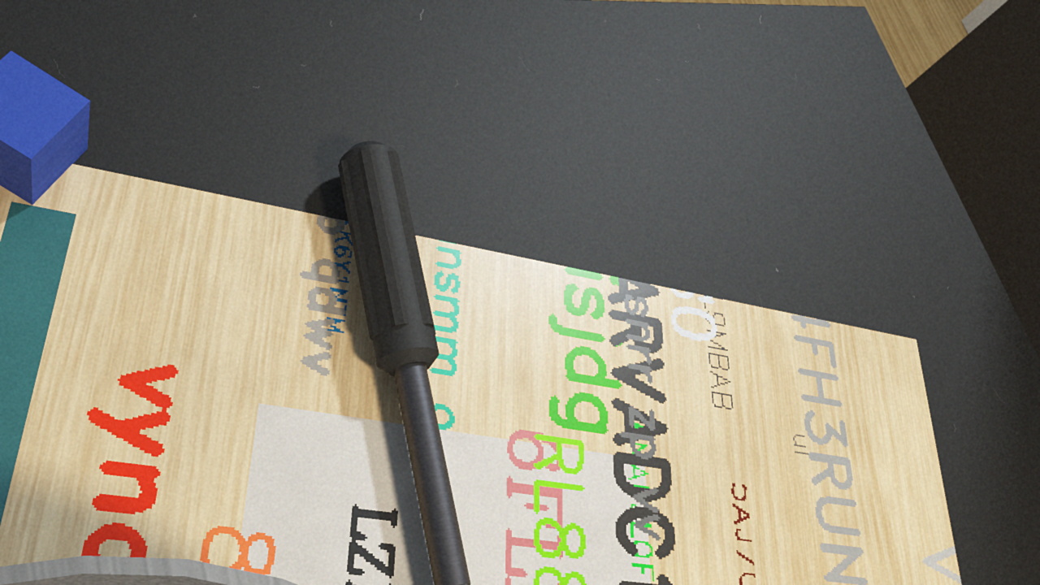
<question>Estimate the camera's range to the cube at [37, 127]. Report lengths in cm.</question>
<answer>26.0 cm</answer>
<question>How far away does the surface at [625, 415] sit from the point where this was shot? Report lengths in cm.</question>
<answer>31.8 cm</answer>
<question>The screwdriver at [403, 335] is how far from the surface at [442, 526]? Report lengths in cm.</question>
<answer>5.2 cm</answer>
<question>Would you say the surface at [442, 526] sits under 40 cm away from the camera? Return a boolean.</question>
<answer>true</answer>
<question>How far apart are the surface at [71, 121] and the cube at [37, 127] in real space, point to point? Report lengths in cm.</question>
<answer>0.8 cm</answer>
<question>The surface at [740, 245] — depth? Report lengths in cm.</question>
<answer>36.8 cm</answer>
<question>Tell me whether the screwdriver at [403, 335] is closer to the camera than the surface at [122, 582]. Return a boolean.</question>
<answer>false</answer>
